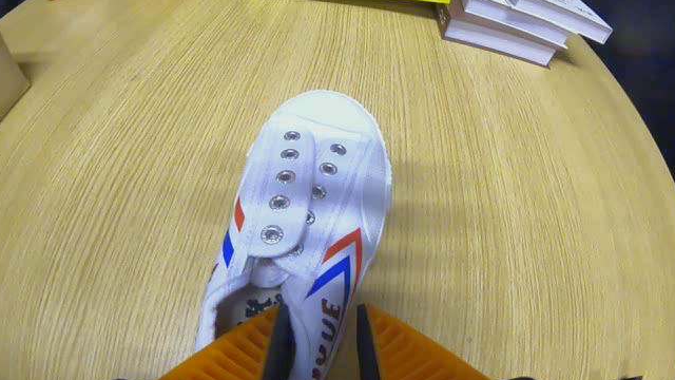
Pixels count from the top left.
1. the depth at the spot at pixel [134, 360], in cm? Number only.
15.2
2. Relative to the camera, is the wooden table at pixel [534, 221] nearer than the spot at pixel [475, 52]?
Yes
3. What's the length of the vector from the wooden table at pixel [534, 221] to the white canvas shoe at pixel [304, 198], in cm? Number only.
19.2
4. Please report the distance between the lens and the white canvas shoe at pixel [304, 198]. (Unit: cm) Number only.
15.9
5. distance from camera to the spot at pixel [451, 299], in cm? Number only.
20.1
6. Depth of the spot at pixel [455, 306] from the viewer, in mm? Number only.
199
